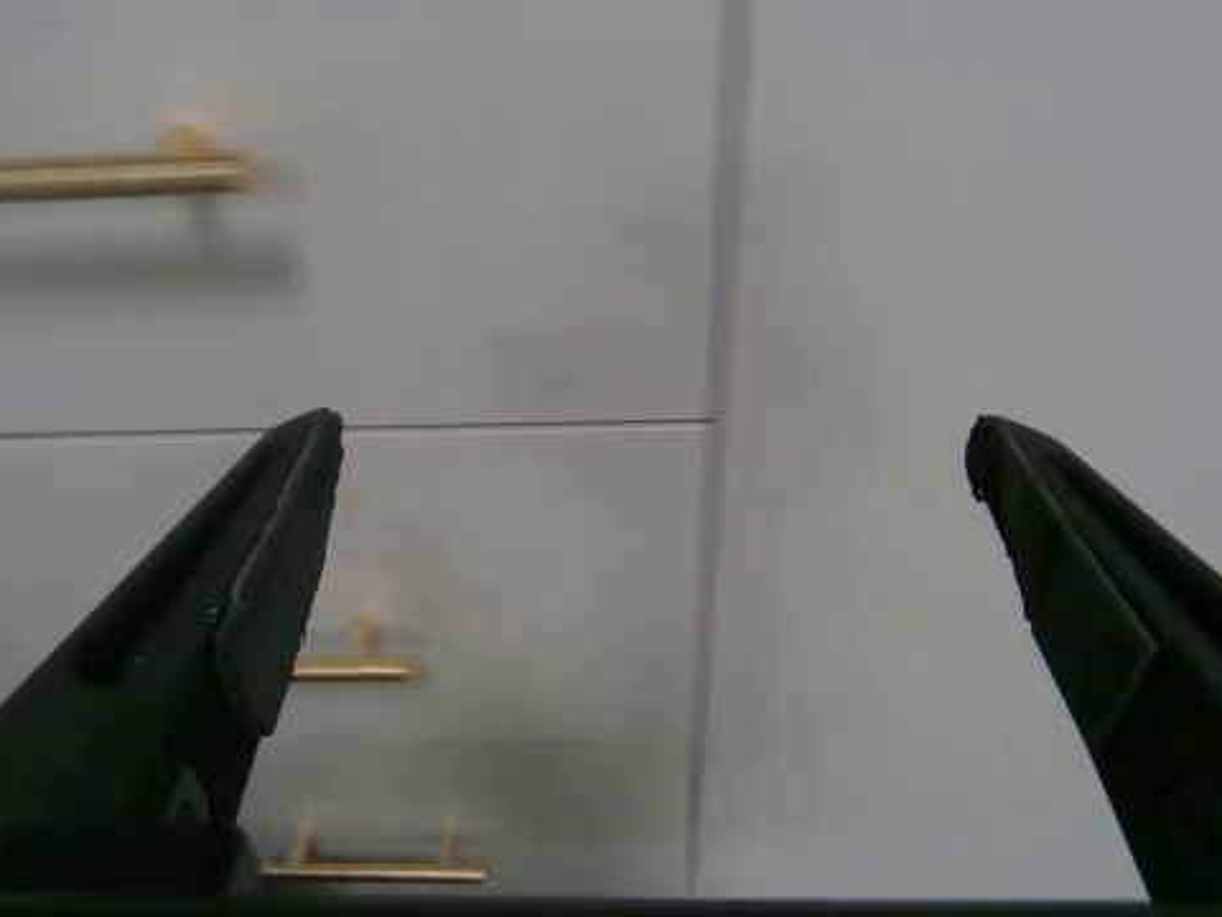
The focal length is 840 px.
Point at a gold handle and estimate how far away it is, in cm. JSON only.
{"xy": [362, 666], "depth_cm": 41.0}
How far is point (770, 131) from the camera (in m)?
0.243
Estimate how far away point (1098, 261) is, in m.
0.274
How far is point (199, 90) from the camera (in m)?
0.232
